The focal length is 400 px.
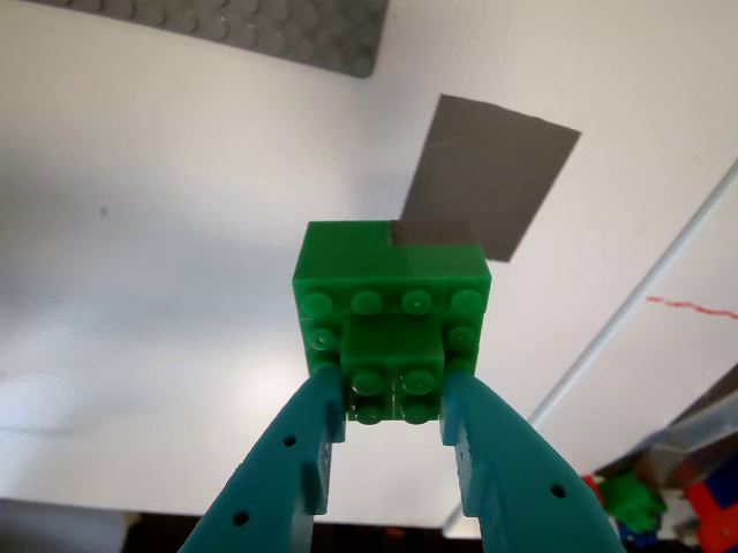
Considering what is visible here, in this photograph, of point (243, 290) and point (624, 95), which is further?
point (243, 290)

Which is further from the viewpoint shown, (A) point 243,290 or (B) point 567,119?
(A) point 243,290

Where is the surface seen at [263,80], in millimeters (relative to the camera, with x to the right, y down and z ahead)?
(-30, -54, 114)

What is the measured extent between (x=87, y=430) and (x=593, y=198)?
260 millimetres

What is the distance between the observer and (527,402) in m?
0.213

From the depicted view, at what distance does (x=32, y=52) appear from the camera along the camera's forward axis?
0.353ft

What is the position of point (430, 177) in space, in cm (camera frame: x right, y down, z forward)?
(2.0, -3.2, 13.3)

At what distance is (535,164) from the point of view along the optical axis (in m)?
0.132

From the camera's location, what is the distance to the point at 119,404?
0.658 feet

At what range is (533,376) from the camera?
19.9cm

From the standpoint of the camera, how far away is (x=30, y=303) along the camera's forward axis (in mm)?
160

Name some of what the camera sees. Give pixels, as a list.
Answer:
- green Lego brick (392, 302)

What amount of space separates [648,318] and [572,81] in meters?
0.115

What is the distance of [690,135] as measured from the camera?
0.419 feet

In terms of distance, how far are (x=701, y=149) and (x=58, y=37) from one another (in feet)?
0.631

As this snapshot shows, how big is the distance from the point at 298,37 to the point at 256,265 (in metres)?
0.078

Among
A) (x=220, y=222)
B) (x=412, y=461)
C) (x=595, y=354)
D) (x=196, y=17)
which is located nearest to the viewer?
(x=196, y=17)

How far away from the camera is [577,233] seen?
0.148 metres
